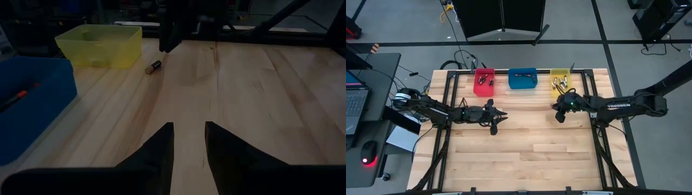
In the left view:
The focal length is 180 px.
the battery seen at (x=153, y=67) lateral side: left
